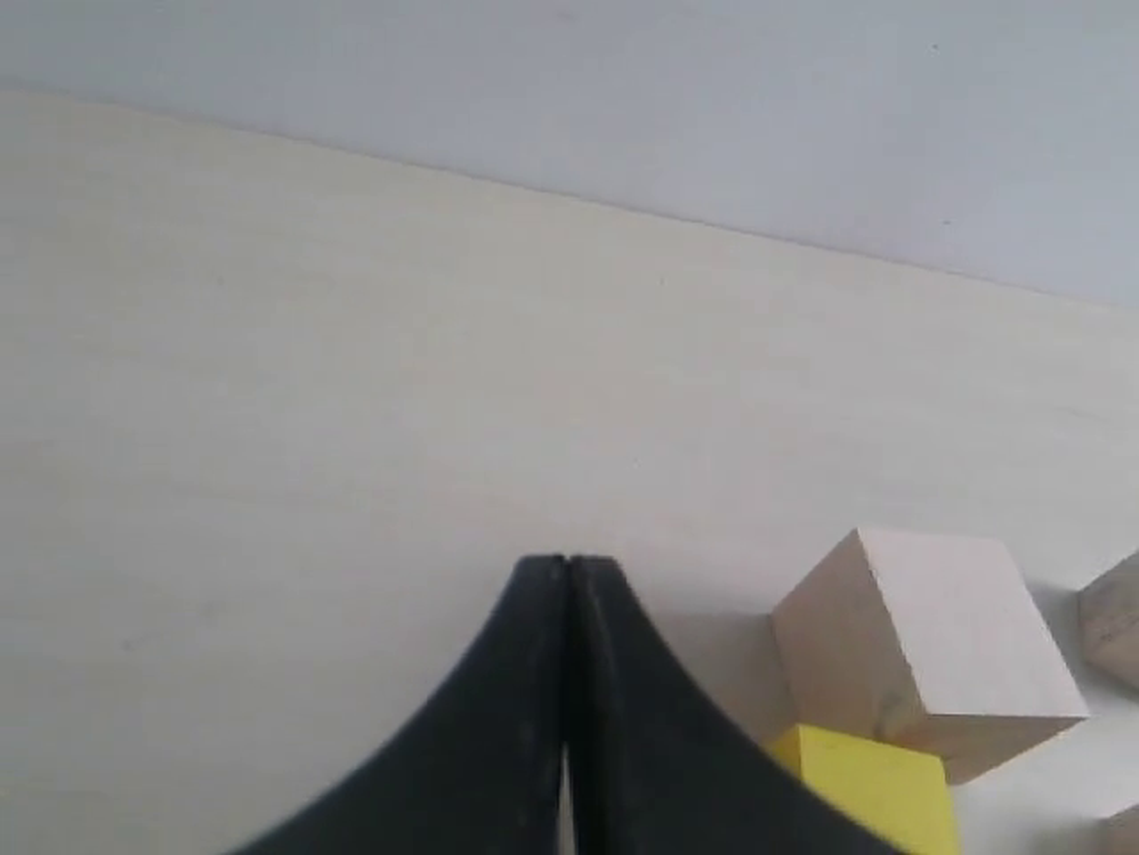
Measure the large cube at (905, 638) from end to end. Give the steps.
Physical size ≈ 11.8 cm
Endpoints: (851, 533), (976, 775)
Size in pixels = √((976 - 851)² + (775 - 533)²) = 272 px
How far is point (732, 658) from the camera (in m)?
0.40
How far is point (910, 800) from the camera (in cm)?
31.5
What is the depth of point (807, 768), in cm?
31.1
